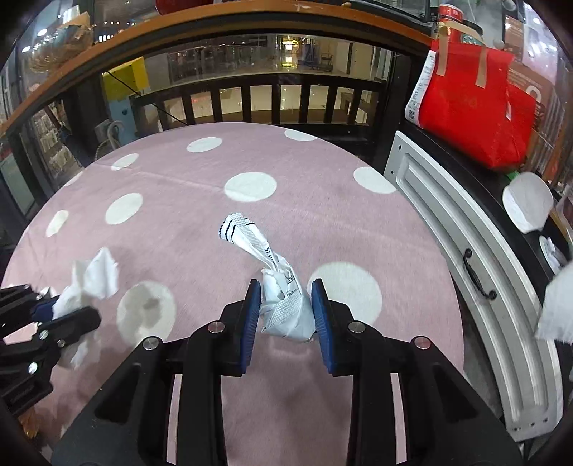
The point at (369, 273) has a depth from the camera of 20.2 centimetres.
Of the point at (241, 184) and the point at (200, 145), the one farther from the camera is the point at (200, 145).
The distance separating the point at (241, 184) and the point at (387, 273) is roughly 21.4 centimetres.
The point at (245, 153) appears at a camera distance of 35.5 centimetres.
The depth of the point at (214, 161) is 33.7 centimetres.
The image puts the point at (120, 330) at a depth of 14.7 centimetres.
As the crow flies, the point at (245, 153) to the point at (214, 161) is 5.4 centimetres.
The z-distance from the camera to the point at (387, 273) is 20.2 centimetres.
